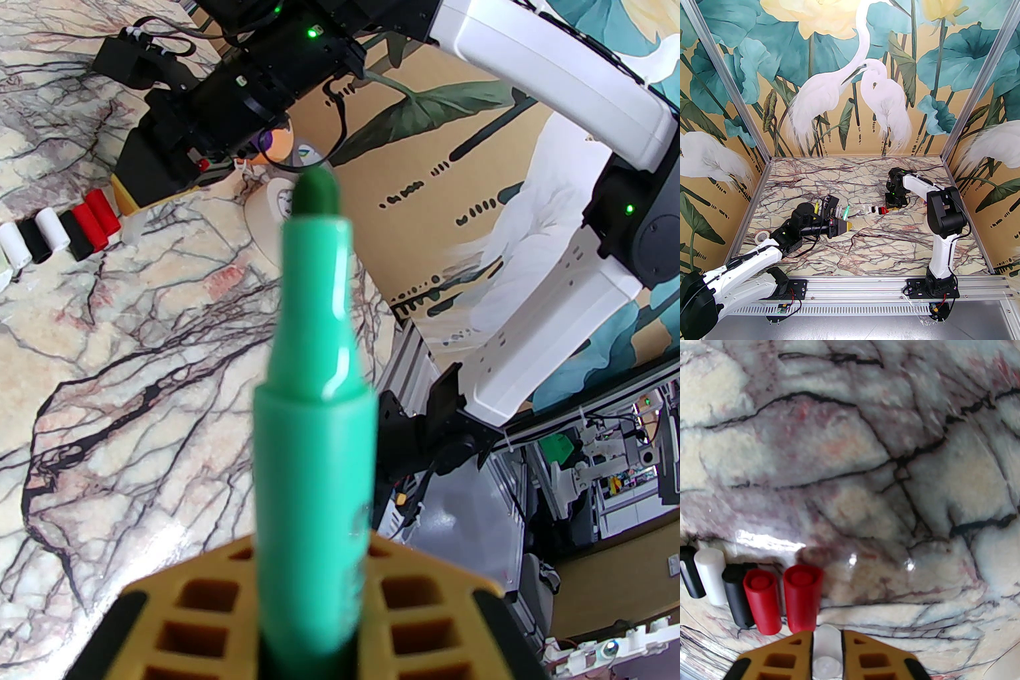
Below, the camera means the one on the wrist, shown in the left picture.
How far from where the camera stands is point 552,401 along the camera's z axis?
0.74 m

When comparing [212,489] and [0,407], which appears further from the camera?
[212,489]

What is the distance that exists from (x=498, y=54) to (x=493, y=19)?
0.078 ft

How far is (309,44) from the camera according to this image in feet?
0.73

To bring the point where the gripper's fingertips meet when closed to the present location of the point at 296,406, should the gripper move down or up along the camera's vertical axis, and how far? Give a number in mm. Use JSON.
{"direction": "up", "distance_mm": 36}

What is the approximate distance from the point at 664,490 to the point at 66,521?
103.7 centimetres

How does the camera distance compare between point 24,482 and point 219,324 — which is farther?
point 219,324

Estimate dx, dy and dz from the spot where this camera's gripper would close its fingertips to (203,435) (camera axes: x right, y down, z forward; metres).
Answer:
(-0.090, 0.029, 0.223)

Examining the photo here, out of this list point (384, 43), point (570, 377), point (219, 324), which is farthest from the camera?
point (570, 377)

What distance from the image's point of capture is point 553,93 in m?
0.22

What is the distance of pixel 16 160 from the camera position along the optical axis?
0.809ft

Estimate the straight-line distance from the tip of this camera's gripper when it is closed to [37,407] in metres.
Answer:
0.21

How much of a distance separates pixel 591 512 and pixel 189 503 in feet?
11.34

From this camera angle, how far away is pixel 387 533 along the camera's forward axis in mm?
451

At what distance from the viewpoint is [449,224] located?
2.202 ft

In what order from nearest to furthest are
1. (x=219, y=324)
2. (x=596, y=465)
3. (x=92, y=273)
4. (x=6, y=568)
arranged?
1. (x=6, y=568)
2. (x=92, y=273)
3. (x=219, y=324)
4. (x=596, y=465)

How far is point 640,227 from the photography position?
244mm

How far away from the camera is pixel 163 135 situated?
0.790ft

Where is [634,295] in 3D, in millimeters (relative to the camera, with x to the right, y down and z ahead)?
(238, -33, 292)

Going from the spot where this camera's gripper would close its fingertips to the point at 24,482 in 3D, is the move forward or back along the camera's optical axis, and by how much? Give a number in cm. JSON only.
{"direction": "forward", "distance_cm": 9.7}

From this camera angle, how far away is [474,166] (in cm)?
61.9

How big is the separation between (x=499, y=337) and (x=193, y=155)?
291mm

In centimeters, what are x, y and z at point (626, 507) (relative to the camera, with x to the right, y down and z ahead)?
(261.7, 151.8, 310.5)

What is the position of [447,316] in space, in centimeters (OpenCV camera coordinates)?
(18.2, -3.8, 73.9)

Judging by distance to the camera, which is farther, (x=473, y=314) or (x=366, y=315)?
(x=473, y=314)

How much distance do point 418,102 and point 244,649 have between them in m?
0.70

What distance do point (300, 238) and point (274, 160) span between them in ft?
1.55
